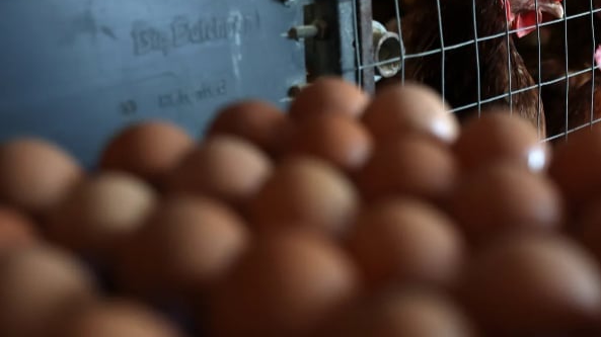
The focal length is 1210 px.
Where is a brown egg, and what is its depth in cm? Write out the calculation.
Location: (181, 248)
Opposite edges: (118, 278), (239, 220)
Span in pixels = √((239 - 118)² + (278 - 220)²) = 134 px
True span ≈ 4.6 cm
Depth = focal length × true span / span in pixels = 1210 × 4.6 / 134 = 41.5 cm
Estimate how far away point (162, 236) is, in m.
0.411
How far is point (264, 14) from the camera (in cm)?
61.0
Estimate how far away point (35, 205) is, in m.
0.446
